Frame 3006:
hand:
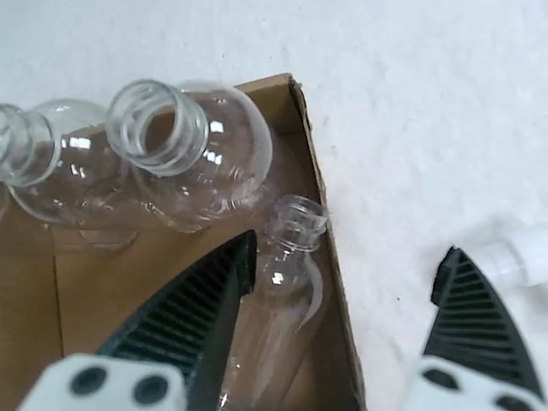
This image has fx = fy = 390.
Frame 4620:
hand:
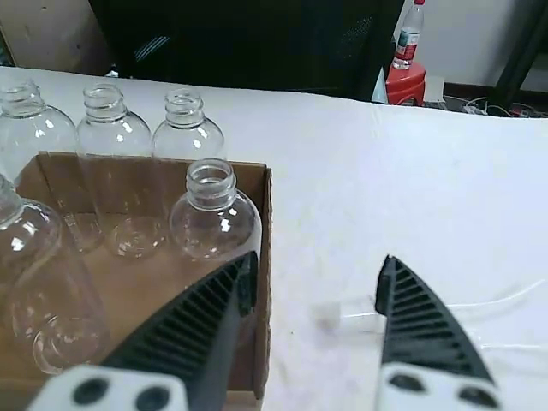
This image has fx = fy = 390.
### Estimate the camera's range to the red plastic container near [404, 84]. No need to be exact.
1320 mm.

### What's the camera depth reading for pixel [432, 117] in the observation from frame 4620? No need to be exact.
424 mm.

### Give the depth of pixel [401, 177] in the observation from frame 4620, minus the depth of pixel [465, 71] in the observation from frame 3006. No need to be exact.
160 mm.

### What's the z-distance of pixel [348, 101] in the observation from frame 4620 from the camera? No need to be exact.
435 mm.

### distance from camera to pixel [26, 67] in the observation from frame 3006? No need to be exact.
234 mm.

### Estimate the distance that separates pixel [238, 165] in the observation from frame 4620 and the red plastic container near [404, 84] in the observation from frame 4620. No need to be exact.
1223 mm.

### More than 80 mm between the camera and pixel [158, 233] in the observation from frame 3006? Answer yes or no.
Yes.

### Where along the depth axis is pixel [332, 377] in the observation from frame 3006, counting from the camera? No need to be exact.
174 mm.

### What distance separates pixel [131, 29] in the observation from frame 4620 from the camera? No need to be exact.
572 mm.

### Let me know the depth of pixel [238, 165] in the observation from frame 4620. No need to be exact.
250 mm.

